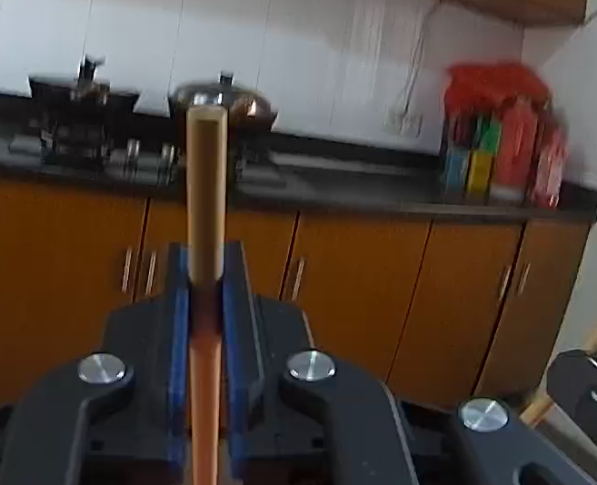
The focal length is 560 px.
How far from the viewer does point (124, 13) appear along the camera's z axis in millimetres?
1628

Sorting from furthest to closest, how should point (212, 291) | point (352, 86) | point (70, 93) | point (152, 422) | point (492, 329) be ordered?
point (352, 86)
point (492, 329)
point (70, 93)
point (212, 291)
point (152, 422)

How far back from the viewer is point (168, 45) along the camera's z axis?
5.620 ft

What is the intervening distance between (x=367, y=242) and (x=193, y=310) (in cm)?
143.1

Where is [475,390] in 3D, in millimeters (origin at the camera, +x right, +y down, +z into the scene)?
(642, 550, 1901)

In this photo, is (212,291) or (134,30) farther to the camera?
(134,30)

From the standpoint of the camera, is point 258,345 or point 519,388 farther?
point 519,388

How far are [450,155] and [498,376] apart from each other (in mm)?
840

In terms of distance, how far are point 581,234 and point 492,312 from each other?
454 mm

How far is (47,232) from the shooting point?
121.7 centimetres

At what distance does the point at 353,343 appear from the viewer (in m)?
1.63

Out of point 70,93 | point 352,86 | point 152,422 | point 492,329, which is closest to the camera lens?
point 152,422

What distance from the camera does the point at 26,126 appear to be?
147.2 cm

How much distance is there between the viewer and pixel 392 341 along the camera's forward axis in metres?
1.68

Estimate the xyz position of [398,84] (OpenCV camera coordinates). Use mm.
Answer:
(392, -585, 2056)

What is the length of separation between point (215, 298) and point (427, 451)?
0.05 metres

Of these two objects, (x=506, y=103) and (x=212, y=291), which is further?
(x=506, y=103)

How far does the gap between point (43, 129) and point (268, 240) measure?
712 mm

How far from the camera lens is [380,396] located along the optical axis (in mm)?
79

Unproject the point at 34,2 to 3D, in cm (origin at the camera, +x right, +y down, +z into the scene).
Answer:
(-83.3, -74.8, 151.3)

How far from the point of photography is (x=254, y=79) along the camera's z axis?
1854 millimetres

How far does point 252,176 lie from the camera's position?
1.52 meters

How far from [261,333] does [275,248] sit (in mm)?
1341
